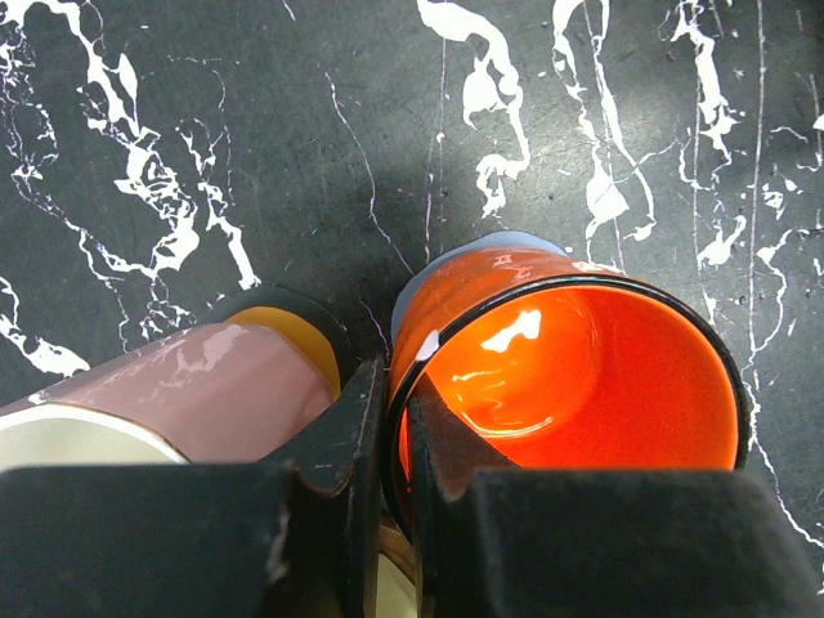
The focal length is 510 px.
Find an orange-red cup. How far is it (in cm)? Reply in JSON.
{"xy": [571, 363], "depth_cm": 18.5}
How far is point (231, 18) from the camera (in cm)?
19.0
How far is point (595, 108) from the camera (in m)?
0.186
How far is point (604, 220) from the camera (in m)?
0.194
